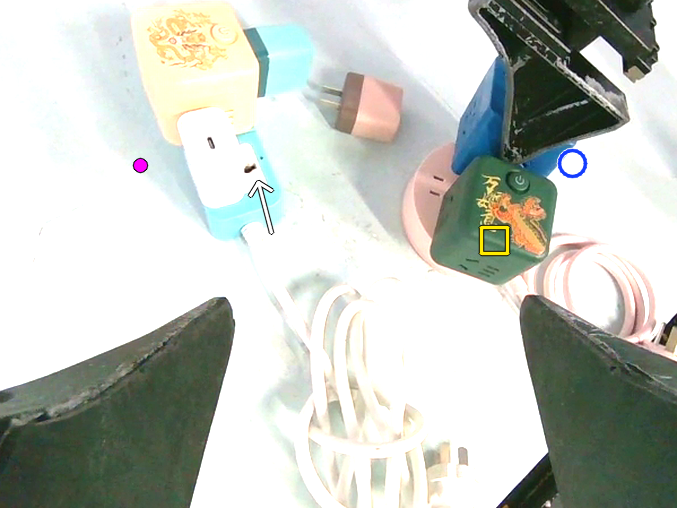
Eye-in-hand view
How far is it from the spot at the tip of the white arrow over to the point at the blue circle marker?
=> approx. 26.8cm
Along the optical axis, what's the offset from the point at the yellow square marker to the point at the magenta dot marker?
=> approx. 7.8cm
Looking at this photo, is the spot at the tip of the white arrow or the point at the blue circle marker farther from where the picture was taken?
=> the point at the blue circle marker
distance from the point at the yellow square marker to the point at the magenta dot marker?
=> approx. 23.9cm
